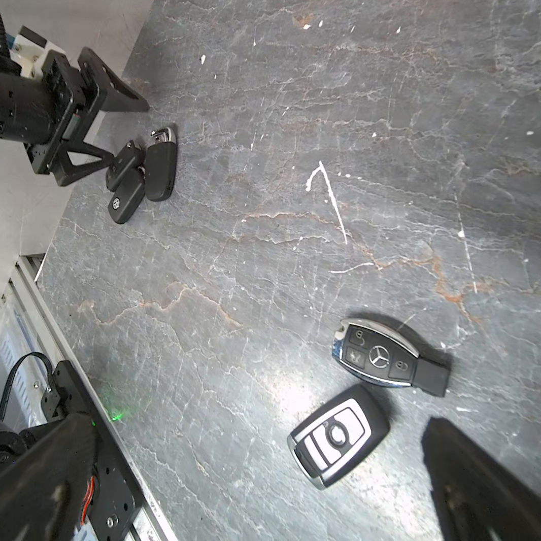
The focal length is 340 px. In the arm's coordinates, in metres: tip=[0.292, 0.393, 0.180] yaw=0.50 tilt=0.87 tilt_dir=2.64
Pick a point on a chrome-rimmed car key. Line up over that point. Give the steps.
Chrome-rimmed car key: at (373, 351)
Where the gripper would land: (388, 372)
Offset right in the image ≈ -0.009 m
Offset up in the image ≈ 0.011 m
Image right, in the arm's axes = (cos(yaw), sin(yaw)) = (cos(0.50), sin(0.50)) = (0.878, 0.479)
Image up, in the arm's axes = (-sin(yaw), cos(yaw)) = (-0.479, 0.878)
Move = offset right × image right + offset up × image up = -0.009 × (0.878, 0.479) + 0.011 × (-0.479, 0.878) = (-0.013, 0.005) m
New position = tip + move = (0.292, 0.393) + (-0.013, 0.005) = (0.279, 0.398) m
Distance to move = √((-0.013)² + 0.005²) = 0.014 m
Lined up before moving (within 0.02 m)? 0.014 < 0.02, so yes
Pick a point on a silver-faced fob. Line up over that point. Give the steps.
Silver-faced fob: at (342, 432)
Where the gripper would land: (388, 372)
Offset right in the image ≈ -0.032 m
Offset up in the image ≈ -0.038 m
Image right, in the arm's axes = (cos(yaw), sin(yaw)) = (cos(0.50), sin(0.50)) = (0.878, 0.479)
Image up, in the arm's axes = (-sin(yaw), cos(yaw)) = (-0.479, 0.878)
Move = offset right × image right + offset up × image up = -0.032 × (0.878, 0.479) + (-0.038) × (-0.479, 0.878) = (-0.010, -0.049) m
New position = tip + move = (0.292, 0.393) + (-0.010, -0.049) = (0.282, 0.344) m
Distance to move = √((-0.010)² + (-0.049)²) = 0.050 m
Lined up before moving (within 0.02 m)? 0.050 ≥ 0.02, so no
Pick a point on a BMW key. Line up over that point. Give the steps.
BMW key: at (163, 150)
Where the gripper would land: (388, 372)
Offset right in the image ≈ -0.224 m
Offset up in the image ≈ 0.200 m
Image right, in the arm's axes = (cos(yaw), sin(yaw)) = (cos(0.50), sin(0.50)) = (0.878, 0.479)
Image up, in the arm's axes = (-sin(yaw), cos(yaw)) = (-0.479, 0.878)
Move = offset right × image right + offset up × image up = -0.224 × (0.878, 0.479) + 0.200 × (-0.479, 0.878) = (-0.292, 0.068) m
New position = tip + move = (0.292, 0.393) + (-0.292, 0.068) = (0.000, 0.461) m
Distance to move = √((-0.292)² + 0.068²) = 0.300 m
Lined up before moving (within 0.02 m)? 0.300 ≥ 0.02, so no
